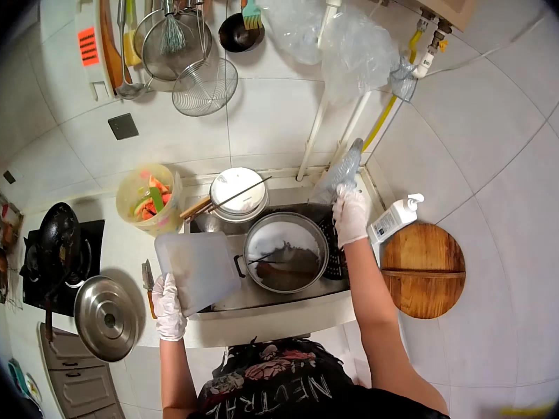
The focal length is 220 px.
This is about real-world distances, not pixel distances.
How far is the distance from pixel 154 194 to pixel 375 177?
85.4cm

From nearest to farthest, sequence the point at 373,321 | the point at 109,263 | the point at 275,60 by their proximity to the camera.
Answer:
the point at 373,321
the point at 275,60
the point at 109,263

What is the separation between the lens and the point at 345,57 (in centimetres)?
27.0

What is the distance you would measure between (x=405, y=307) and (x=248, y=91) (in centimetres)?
85.2

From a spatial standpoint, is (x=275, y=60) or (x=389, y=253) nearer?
(x=275, y=60)

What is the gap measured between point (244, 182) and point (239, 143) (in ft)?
0.444

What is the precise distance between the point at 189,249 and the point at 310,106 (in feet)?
1.733

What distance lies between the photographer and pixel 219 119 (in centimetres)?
58.4

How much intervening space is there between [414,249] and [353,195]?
1.194 feet

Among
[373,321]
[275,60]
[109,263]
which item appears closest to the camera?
[373,321]

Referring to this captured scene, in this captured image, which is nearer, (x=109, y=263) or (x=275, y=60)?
(x=275, y=60)

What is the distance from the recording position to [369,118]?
0.694m

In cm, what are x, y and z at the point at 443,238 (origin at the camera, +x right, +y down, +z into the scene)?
(48.1, 8.6, 49.8)

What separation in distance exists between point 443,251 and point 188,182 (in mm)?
921

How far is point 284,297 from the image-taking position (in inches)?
32.58

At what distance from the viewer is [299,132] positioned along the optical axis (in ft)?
2.289

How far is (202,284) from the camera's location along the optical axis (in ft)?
1.395

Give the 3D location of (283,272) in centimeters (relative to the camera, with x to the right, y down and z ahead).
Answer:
(1.5, 24.0, 79.1)

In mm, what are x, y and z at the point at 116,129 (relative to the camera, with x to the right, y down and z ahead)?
(-512, -245, 493)

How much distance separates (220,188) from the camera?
71.9cm

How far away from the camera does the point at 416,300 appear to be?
56.5 cm

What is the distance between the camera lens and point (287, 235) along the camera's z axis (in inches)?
35.06
